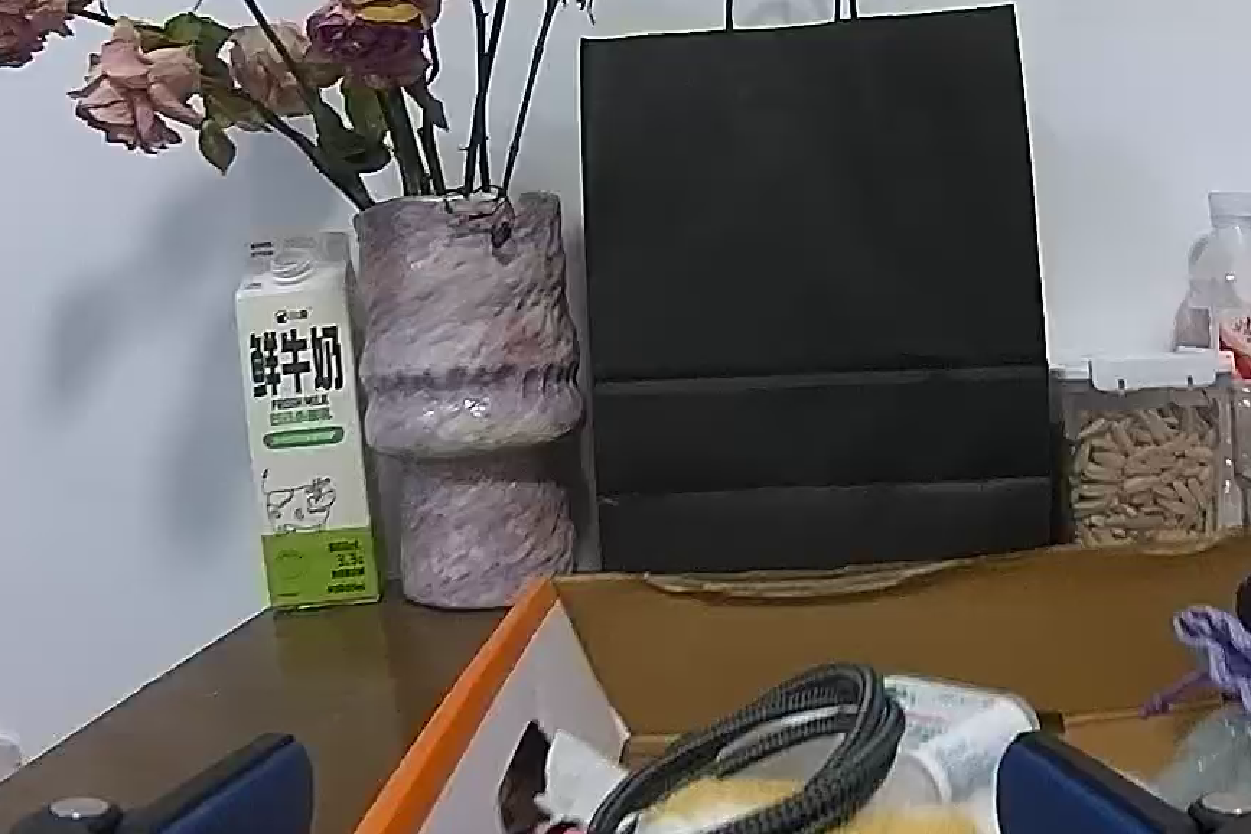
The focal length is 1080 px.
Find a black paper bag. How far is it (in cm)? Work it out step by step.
Pixel: (813, 274)
Opposite edges: (587, 267), (1034, 236)
Size in the image = √((1034 - 587)² + (267 - 236)²) = 448 px
Actual size ≈ 24.8 cm
Distance from the camera = focal length · actual size / size in the image = 1080 · 24.8 / 448 = 59.8 cm
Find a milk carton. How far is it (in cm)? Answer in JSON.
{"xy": [300, 378], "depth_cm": 63.3}
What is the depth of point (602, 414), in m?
0.601
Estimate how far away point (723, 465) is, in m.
0.595
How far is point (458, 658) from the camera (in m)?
0.540
